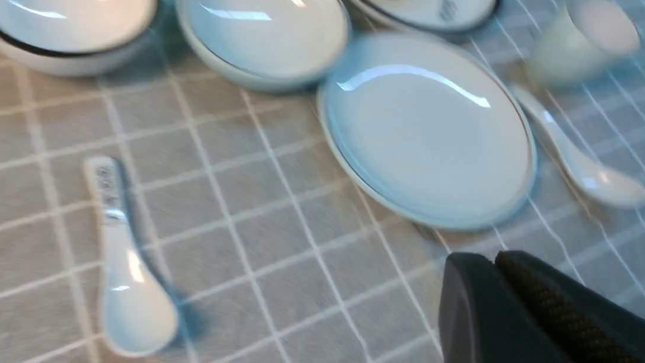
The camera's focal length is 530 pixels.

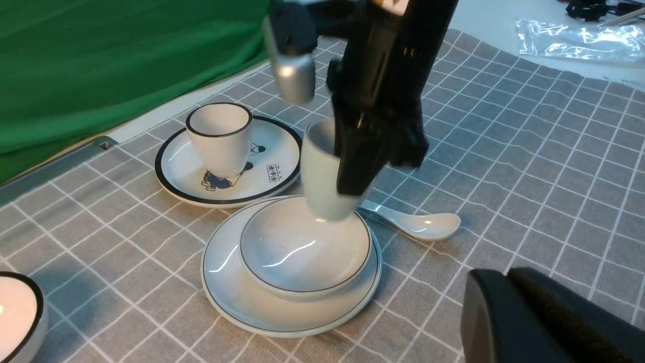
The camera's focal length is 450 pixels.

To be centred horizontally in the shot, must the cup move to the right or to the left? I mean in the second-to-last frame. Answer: Left.
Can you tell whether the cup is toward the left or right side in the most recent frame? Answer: Left.
